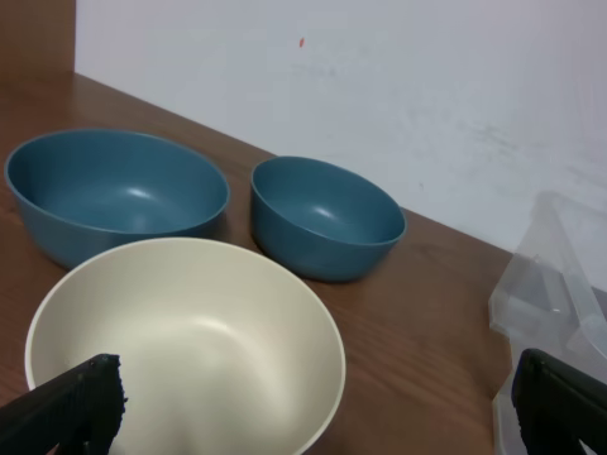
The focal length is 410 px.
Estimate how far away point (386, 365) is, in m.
0.343
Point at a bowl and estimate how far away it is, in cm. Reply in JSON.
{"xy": [111, 187], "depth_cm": 40.9}
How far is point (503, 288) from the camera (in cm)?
44.2
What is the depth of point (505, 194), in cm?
58.0
